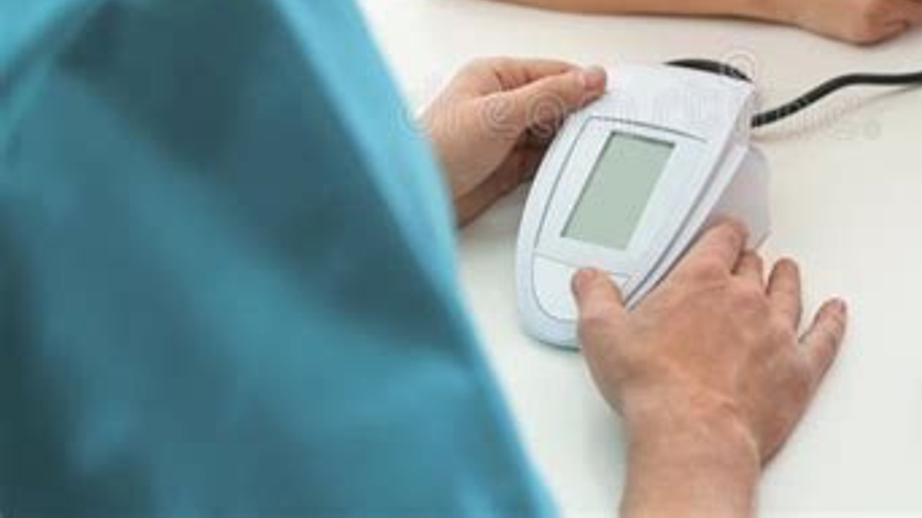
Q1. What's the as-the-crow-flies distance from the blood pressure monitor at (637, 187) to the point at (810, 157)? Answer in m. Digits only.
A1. 0.13

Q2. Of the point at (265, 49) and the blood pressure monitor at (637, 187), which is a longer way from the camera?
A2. blood pressure monitor at (637, 187)

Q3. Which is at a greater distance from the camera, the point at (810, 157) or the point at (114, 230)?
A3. point at (810, 157)

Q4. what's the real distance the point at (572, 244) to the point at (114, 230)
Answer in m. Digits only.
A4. 0.49

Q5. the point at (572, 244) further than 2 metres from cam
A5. Nope

